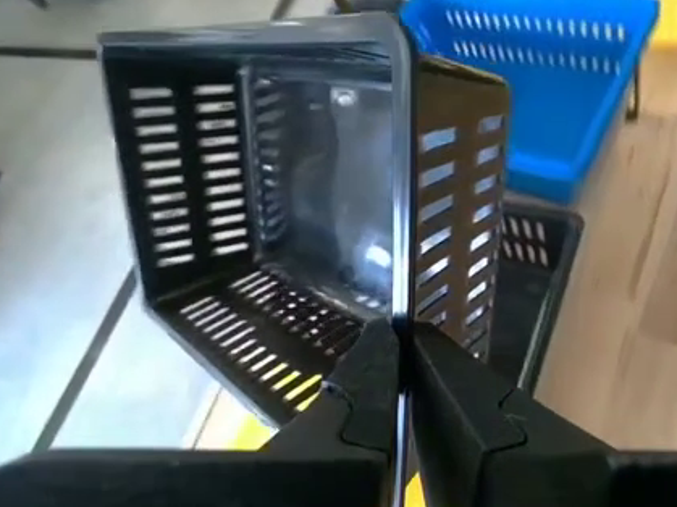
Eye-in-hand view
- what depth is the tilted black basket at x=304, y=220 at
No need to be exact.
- 23 cm.
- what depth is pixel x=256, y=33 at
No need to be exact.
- 13 cm.
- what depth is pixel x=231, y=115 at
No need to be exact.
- 23 cm.
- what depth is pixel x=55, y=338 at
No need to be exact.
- 194 cm.
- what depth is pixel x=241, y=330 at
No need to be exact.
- 21 cm.
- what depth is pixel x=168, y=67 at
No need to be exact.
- 21 cm.
